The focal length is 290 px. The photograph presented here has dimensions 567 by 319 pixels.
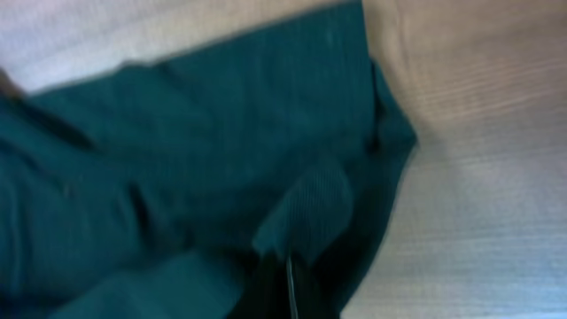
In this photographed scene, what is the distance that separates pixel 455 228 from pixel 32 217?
0.369 meters

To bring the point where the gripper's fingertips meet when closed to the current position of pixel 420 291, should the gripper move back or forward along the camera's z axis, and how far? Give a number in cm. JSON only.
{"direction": "forward", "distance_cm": 8.0}

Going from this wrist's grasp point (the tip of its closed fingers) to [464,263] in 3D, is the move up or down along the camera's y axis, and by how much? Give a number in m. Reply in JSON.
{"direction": "down", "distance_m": 0.029}

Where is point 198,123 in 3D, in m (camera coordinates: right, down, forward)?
(-0.070, -0.030, 0.243)

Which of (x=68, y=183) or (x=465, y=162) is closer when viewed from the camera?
(x=465, y=162)

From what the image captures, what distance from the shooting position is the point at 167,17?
10.87 inches

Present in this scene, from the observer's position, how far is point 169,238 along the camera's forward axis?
0.765ft

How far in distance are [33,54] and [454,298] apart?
1.502 feet

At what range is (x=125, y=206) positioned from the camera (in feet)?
0.822

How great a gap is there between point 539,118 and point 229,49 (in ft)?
0.744

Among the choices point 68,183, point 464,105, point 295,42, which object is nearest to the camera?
point 464,105

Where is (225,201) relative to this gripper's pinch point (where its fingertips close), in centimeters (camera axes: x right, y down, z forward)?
(-4.3, -0.1, 13.0)

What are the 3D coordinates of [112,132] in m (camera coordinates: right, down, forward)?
(-0.157, -0.024, 0.267)

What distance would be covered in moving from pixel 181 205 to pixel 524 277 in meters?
0.234

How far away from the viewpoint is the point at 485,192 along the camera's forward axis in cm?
17.6

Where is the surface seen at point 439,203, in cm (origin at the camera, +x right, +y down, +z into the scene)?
(10.1, 2.9, 18.2)

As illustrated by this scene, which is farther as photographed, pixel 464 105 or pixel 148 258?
pixel 148 258

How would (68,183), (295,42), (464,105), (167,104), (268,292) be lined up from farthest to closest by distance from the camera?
(68,183), (167,104), (295,42), (464,105), (268,292)

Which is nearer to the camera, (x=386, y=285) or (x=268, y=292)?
(x=268, y=292)

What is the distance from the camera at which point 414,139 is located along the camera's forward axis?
7.53 inches

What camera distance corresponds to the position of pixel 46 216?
27.6 cm

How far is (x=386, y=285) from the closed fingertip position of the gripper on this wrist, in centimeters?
11.8

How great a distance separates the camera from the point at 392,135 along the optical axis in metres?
0.195

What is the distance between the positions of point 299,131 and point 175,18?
0.172m

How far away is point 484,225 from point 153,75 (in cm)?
28.1

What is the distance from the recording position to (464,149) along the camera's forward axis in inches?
7.25

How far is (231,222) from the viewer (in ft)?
0.723
